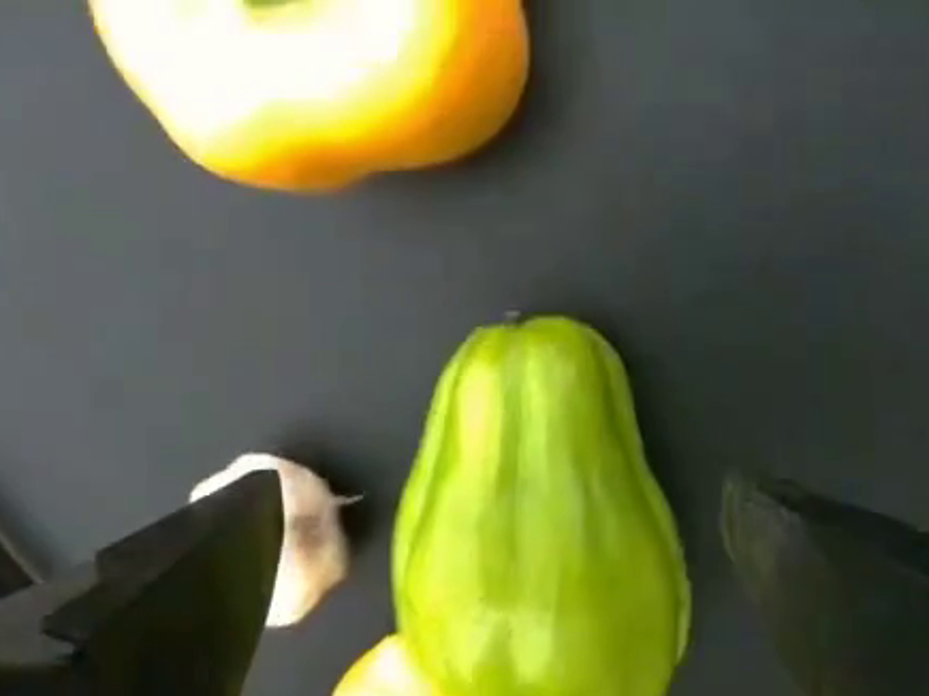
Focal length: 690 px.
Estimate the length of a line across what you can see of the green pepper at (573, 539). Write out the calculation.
Physical span ≈ 6.7 cm
Endpoints: (394, 539), (680, 539)
Span in the image = 680 - 394 = 286 px
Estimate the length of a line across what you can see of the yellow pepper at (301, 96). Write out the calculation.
Physical span ≈ 7.6 cm
Endpoints: (135, 96), (522, 96)
Span in the image = 522 - 135 = 387 px
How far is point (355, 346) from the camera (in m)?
0.202
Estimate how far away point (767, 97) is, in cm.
15.3
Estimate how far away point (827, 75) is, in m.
0.149
